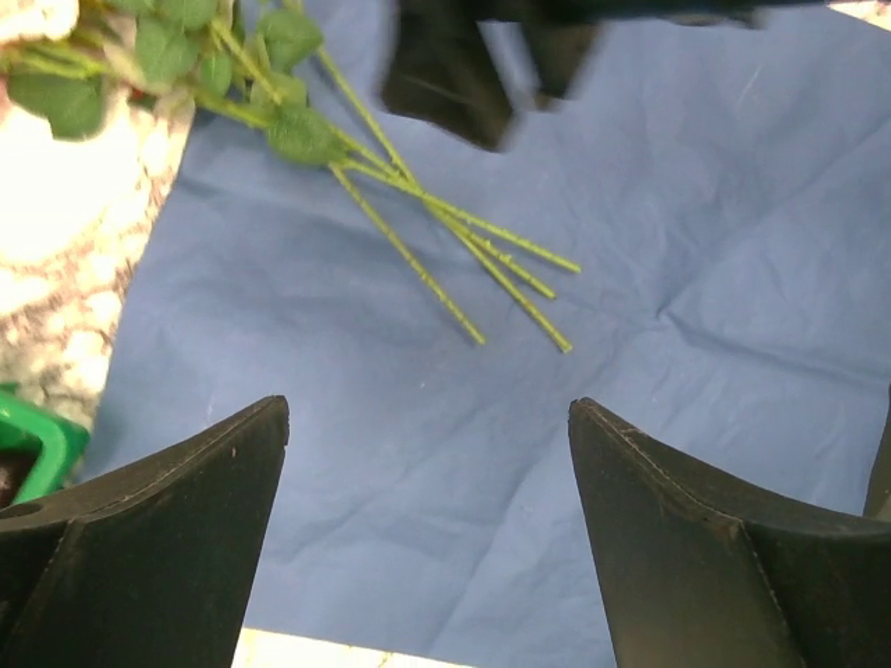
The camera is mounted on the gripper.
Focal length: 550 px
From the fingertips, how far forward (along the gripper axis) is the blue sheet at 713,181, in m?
0.293 m or so.
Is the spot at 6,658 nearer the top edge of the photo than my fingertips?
Nope.
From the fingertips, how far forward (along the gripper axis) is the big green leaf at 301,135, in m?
0.233 m or so.
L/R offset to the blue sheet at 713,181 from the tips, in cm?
From here, 21.8 cm to the right.
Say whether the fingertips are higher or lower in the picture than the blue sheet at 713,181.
The fingertips are lower in the picture.
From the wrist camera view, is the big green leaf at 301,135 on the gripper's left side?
Yep.
